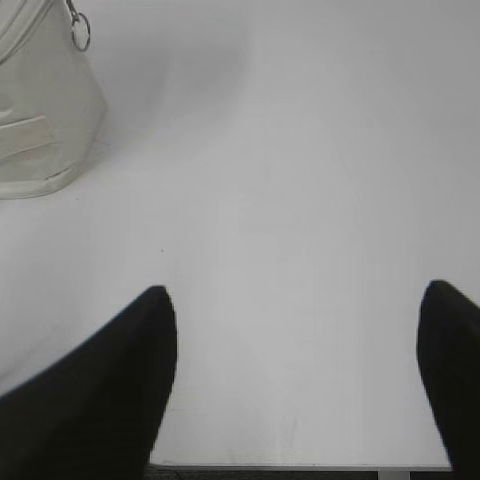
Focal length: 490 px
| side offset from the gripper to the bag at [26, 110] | Left 194 mm |
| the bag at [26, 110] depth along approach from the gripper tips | 268 mm |
